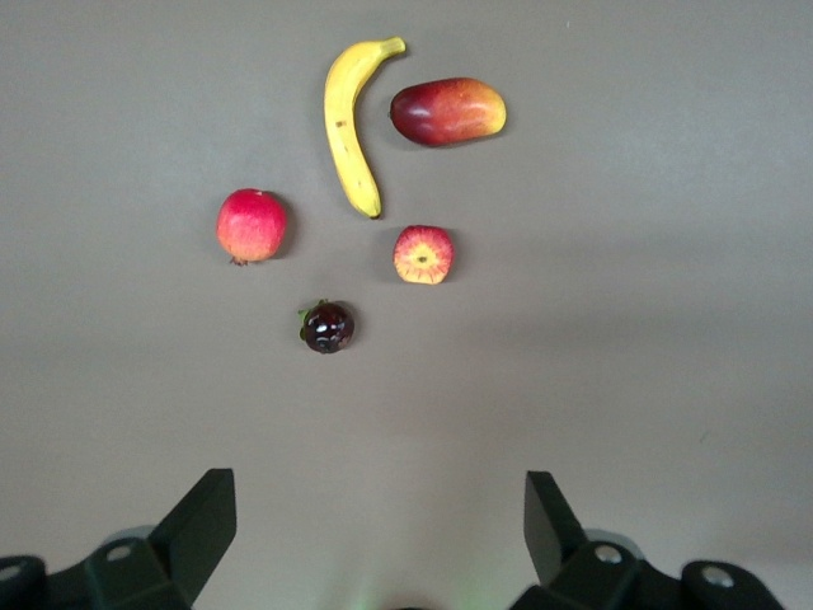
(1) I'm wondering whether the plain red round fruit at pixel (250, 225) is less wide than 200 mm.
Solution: Yes.
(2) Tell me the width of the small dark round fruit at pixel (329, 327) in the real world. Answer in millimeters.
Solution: 59 mm.
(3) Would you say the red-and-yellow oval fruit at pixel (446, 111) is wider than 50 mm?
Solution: Yes.
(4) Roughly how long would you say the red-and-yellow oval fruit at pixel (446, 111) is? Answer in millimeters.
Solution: 119 mm.
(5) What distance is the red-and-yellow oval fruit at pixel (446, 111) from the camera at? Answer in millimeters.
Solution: 506 mm.
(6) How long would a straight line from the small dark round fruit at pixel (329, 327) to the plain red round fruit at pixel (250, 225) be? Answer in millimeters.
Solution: 141 mm.
